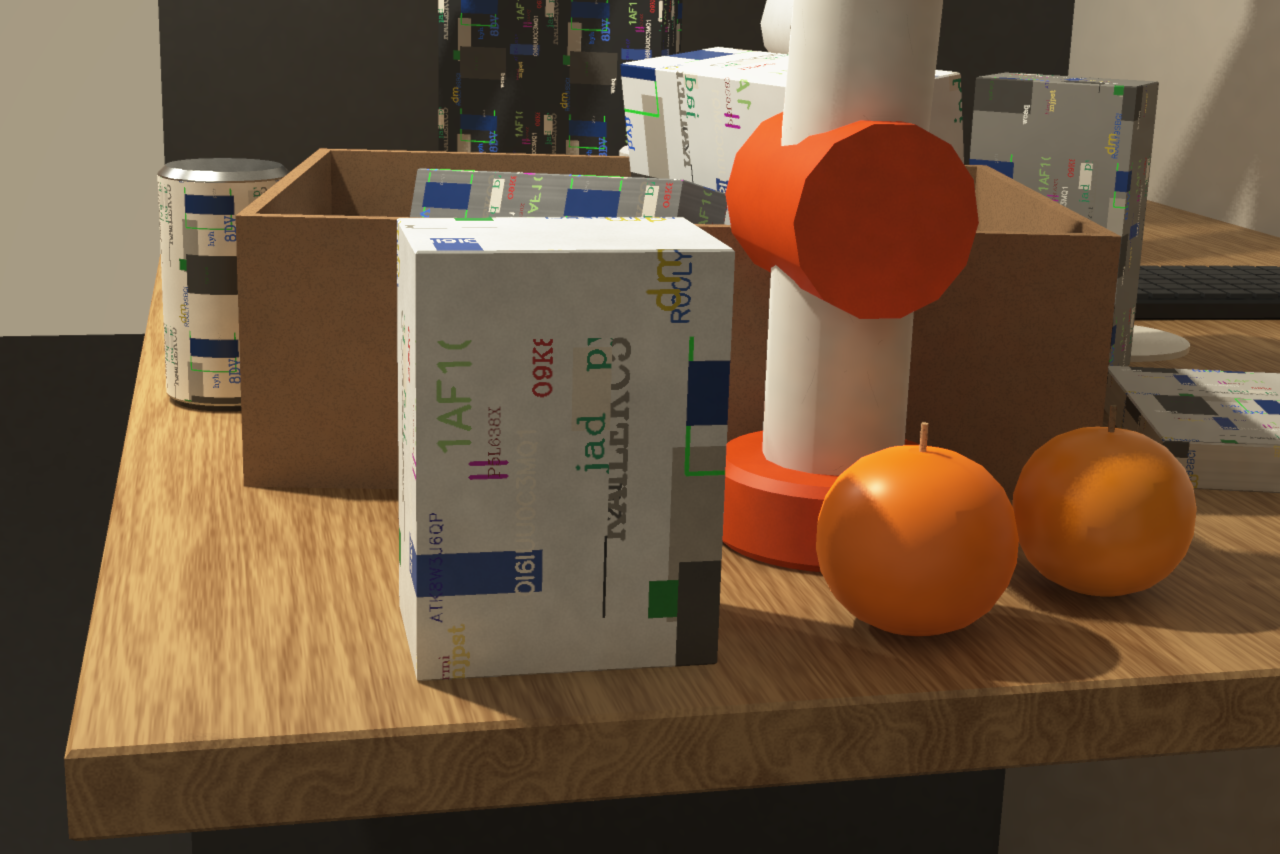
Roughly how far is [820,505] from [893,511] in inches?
3.30

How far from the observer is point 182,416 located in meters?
0.895

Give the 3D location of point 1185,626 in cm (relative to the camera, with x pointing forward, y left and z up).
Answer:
(65.2, -20.0, -7.3)

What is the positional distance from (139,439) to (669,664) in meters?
0.363

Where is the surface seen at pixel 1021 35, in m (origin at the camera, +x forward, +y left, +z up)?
(1.969, -0.423, 0.434)

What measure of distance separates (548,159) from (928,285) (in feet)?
1.232

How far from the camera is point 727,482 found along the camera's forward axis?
71.1 centimetres

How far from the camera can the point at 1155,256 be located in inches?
58.13

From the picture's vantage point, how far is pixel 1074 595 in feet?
2.231

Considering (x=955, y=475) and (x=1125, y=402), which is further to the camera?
(x=1125, y=402)

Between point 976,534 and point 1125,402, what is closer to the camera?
point 976,534

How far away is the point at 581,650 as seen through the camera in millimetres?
591

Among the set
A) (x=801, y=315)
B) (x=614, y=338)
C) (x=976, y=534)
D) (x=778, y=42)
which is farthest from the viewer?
(x=778, y=42)

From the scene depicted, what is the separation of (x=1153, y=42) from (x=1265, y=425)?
3.472 feet

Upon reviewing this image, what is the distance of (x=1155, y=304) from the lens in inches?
47.49

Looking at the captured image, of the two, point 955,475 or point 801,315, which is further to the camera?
point 801,315

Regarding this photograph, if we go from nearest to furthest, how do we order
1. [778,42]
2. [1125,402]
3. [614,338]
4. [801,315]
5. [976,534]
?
[614,338]
[976,534]
[801,315]
[1125,402]
[778,42]

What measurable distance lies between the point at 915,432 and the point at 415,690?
0.300 m

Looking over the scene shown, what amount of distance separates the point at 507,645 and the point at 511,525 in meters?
0.042

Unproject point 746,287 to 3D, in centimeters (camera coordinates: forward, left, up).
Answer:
(76.9, -4.6, 6.0)

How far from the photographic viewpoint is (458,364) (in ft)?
1.827

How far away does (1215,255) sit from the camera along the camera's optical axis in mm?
1491

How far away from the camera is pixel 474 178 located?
2.998 feet
